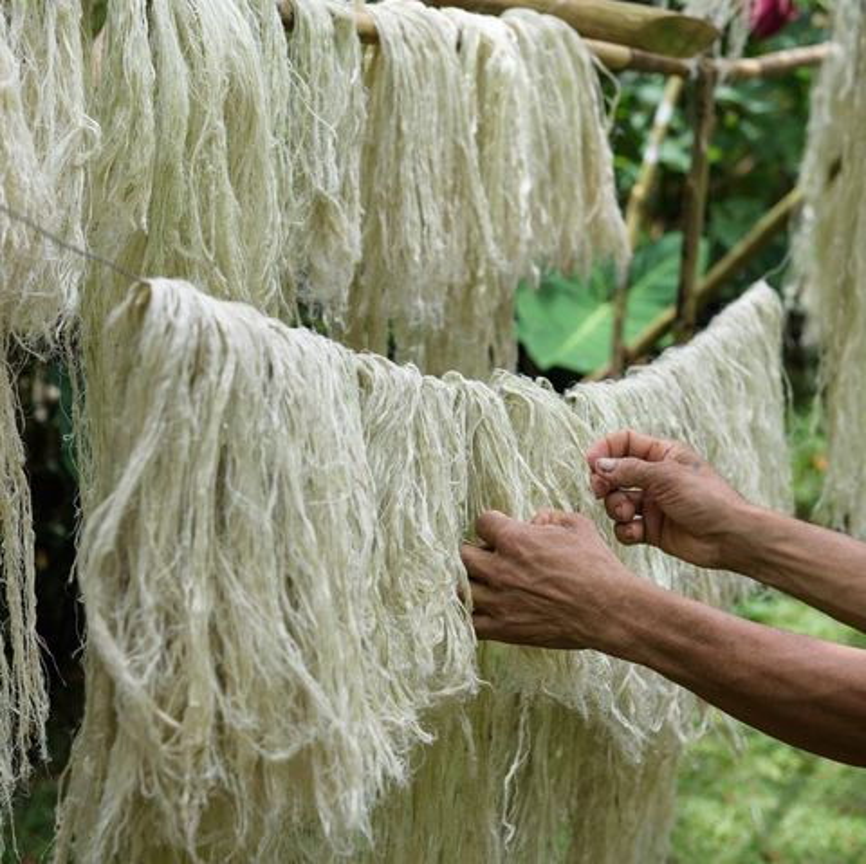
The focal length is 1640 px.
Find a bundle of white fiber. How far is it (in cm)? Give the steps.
Location: (567, 148)
Edge pixels: (547, 15), (587, 271)
Size in pixels = √((587 - 547)² + (271 - 15)²) = 259 px
Physical size ≈ 35.1 cm
Depth = focal length × physical size / size in pixels = 1640 × 35.1 / 259 = 222.3 cm
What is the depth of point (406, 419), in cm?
176.8
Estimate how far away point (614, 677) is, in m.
1.955
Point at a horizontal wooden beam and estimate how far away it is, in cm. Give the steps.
Location: (717, 276)
Edge pixels: (585, 379), (803, 195)
Size in pixels = √((803 - 585)² + (379 - 195)²) = 285 px
Physical size ≈ 53.4 cm
Depth = focal length × physical size / size in pixels = 1640 × 53.4 / 285 = 307.3 cm
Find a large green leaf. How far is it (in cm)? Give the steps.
Location: (590, 307)
Edge pixels: (525, 347), (706, 248)
Size in pixels = √((706 - 525)² + (347 - 248)²) = 206 px
Physical size ≈ 44.1 cm
Depth = focal length × physical size / size in pixels = 1640 × 44.1 / 206 = 351.1 cm
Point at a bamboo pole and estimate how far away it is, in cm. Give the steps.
Location: (639, 210)
Edge pixels: (614, 372), (672, 76)
Size in pixels = √((672 - 614)² + (372 - 76)²) = 302 px
Physical size ≈ 54.5 cm
Depth = focal length × physical size / size in pixels = 1640 × 54.5 / 302 = 296.0 cm
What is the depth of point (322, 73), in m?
1.919
